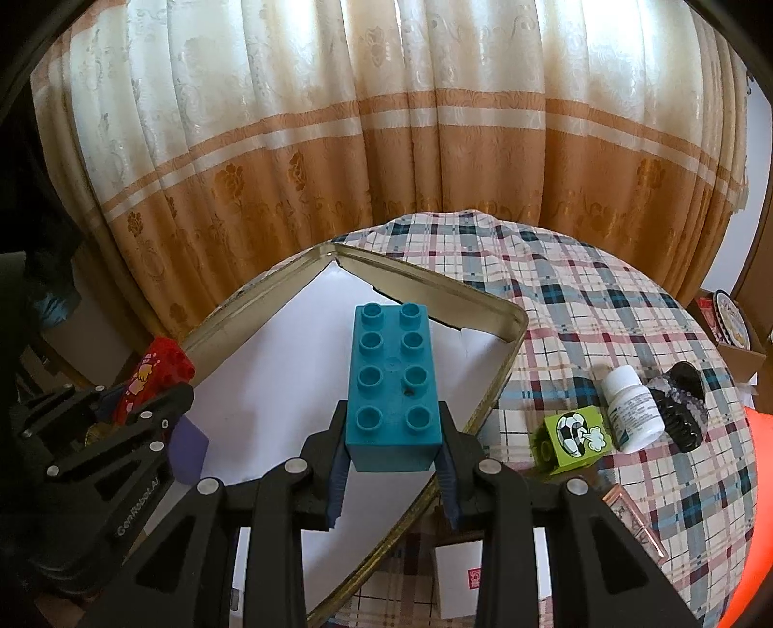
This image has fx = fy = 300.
**Question:** Should the operator aim the camera further right or left to push the green cube seen at (x=573, y=435) out of the frame sooner? Return JSON.
**Answer:** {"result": "left"}

**Question:** To have a horizontal scan of the image reach the teal brick seen at (x=394, y=382) before the green cube seen at (x=573, y=435), should it begin at the left or right edge? Return JSON.
**Answer:** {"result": "left"}

